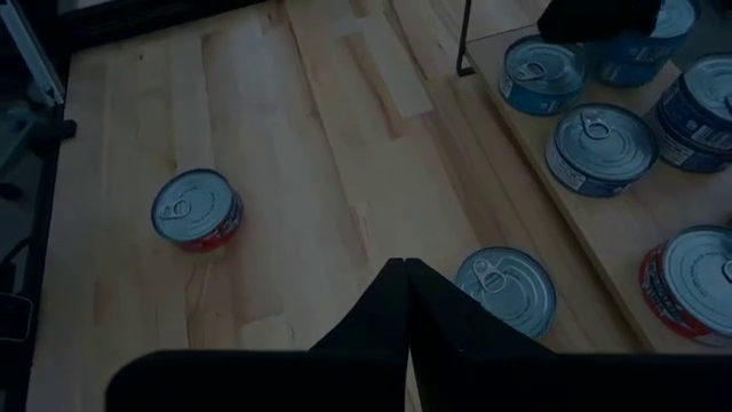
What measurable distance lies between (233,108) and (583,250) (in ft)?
1.440

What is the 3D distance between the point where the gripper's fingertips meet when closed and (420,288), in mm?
28

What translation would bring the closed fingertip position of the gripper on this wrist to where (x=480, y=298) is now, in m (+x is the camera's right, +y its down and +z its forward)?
(0.086, 0.058, 0.207)

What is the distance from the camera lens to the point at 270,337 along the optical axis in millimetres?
343

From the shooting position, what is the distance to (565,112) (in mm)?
382

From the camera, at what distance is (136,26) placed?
56.3 centimetres

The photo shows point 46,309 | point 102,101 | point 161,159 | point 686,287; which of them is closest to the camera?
point 686,287

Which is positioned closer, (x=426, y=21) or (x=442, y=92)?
(x=442, y=92)

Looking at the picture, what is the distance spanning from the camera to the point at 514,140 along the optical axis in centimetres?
42.5

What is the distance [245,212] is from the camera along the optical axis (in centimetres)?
40.8

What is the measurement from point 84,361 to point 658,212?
0.543 metres

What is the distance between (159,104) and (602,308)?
56.8 cm

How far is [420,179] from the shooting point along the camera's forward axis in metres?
0.410

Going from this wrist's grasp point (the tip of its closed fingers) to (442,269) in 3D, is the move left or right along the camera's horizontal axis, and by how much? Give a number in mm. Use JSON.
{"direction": "right", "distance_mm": 62}

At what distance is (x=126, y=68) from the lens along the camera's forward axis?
0.537 meters

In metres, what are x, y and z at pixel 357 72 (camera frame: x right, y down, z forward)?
(-0.014, -0.181, 0.495)

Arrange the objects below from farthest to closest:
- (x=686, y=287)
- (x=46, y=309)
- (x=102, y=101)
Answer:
1. (x=102, y=101)
2. (x=46, y=309)
3. (x=686, y=287)

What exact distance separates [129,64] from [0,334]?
1.271 ft

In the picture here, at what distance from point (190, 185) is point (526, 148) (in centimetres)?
35.1

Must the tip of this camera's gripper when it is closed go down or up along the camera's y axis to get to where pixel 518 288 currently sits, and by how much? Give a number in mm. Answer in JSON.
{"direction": "down", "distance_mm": 51}

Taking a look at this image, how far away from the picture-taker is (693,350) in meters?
0.271

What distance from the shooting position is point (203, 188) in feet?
1.279

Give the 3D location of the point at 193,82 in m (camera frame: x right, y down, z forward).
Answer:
(-0.241, -0.173, 0.512)

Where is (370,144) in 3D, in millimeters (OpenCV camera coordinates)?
(3, -74, 438)

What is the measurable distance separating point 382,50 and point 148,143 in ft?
1.085

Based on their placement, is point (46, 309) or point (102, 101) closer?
point (46, 309)

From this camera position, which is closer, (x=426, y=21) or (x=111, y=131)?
(x=111, y=131)
